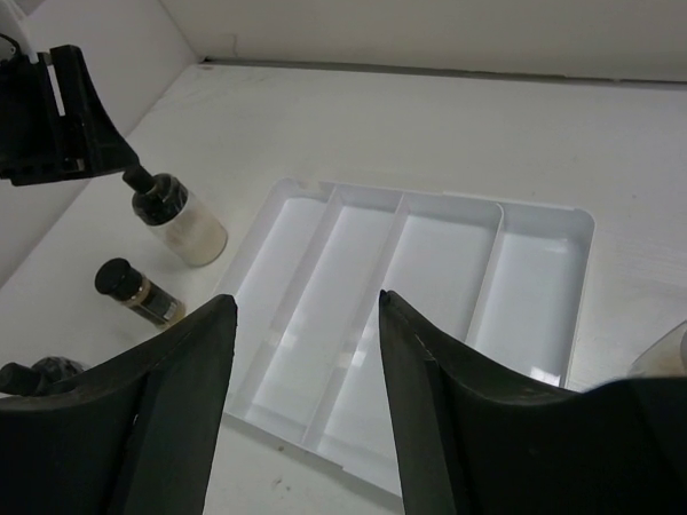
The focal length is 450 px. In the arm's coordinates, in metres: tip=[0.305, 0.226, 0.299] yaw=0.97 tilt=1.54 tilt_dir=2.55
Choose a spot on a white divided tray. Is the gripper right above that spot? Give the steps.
White divided tray: pixel (492, 269)
Going straight down, the gripper lands at: (432, 470)
Gap right in the picture ~ 0.083 m
Gap up in the picture ~ 0.162 m
Picture right, in the arm's axes = (cos(yaw), sin(yaw)) = (cos(0.97), sin(0.97)) = (0.565, 0.825)
Picture up, in the arm's axes = (-sin(yaw), cos(yaw)) = (-0.825, 0.565)
Move = gap right * picture right + gap up * picture up = 0.083 * (0.565, 0.825) + 0.162 * (-0.825, 0.565) = (-0.087, 0.160) m
Goal = tip + move = (0.305, 0.226) + (-0.087, 0.160) = (0.218, 0.386) m
Length of the move = sqrt((-0.087)**2 + 0.160**2) = 0.182 m
Lined up (within 0.02 m)? 0.182 >= 0.02, so no
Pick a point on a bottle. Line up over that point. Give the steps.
Bottle: pixel (168, 208)
Going straight down, the gripper lands at: (432, 470)
Gap right in the picture ~ -0.223 m
Gap up in the picture ~ 0.247 m
Picture right, in the arm's axes = (cos(yaw), sin(yaw)) = (cos(0.97), sin(0.97)) = (0.565, 0.825)
Picture up, in the arm's axes = (-sin(yaw), cos(yaw)) = (-0.825, 0.565)
Move = gap right * picture right + gap up * picture up = -0.223 * (0.565, 0.825) + 0.247 * (-0.825, 0.565) = (-0.330, -0.044) m
Goal = tip + move = (0.305, 0.226) + (-0.330, -0.044) = (-0.025, 0.182) m
Length of the move = sqrt((-0.330)**2 + (-0.044)**2) = 0.333 m
Lined up already (within 0.02 m)? 0.333 >= 0.02, so no
